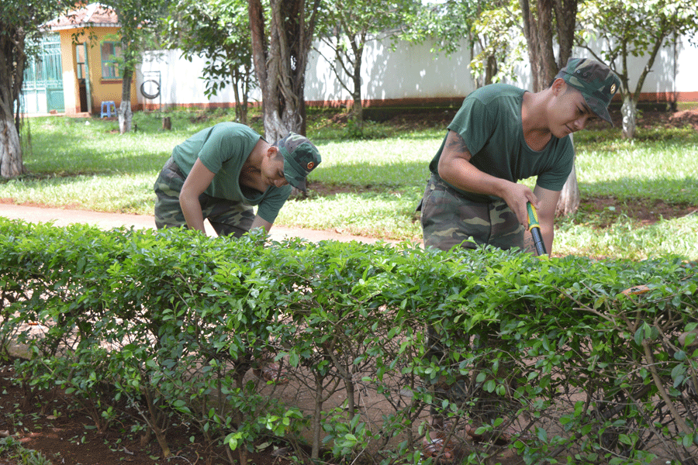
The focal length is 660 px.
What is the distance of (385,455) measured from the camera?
249 cm

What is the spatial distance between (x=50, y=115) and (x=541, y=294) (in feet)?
101

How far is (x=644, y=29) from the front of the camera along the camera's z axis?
15859 mm

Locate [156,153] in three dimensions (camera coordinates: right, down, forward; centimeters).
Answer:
(-499, -204, 1703)

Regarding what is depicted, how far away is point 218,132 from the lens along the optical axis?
3.75 meters

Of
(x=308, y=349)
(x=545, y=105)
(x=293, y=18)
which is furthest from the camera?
(x=293, y=18)

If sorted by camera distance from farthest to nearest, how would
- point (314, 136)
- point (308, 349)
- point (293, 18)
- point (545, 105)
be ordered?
point (314, 136), point (293, 18), point (545, 105), point (308, 349)

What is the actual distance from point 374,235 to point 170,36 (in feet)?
52.1

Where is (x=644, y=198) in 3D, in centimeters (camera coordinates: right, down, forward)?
(389, -46, 869)

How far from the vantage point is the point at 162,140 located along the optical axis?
67.2 ft

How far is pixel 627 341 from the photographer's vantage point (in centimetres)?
203

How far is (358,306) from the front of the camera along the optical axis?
2.33 meters

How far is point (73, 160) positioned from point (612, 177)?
471 inches

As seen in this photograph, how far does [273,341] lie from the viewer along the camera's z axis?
2.59 m

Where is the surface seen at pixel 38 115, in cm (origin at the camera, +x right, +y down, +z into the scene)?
(-1376, -517, 2917)

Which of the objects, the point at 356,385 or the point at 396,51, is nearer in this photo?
the point at 356,385

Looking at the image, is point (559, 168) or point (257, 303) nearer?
point (257, 303)

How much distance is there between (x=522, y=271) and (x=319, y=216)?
6162 millimetres

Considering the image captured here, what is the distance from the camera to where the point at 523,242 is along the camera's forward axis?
3.57 meters

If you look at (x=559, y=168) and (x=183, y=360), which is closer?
(x=183, y=360)

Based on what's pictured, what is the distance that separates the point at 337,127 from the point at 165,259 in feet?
69.1

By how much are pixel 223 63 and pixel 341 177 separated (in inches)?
248

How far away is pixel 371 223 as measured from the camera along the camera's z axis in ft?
25.8
